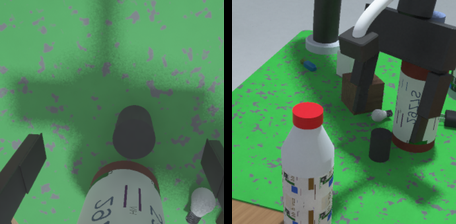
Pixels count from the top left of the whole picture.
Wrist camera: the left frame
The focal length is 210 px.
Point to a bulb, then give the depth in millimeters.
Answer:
[200,206], 176 millimeters

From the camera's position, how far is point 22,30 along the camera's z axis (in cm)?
17.4

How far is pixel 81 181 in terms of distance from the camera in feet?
0.675

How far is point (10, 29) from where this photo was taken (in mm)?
174

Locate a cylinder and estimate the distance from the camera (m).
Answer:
(134, 133), 0.144 m

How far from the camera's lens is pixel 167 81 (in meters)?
0.171

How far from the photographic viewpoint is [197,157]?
186 millimetres

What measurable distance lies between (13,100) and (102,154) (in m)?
0.091

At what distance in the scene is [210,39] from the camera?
0.517ft

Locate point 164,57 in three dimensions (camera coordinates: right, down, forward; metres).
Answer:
(0.044, -0.045, 0.166)

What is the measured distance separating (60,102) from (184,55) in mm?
112

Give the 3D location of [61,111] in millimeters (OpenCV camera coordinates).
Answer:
(-44, -1, 188)

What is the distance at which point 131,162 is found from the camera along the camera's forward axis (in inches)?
7.56

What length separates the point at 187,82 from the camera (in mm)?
169
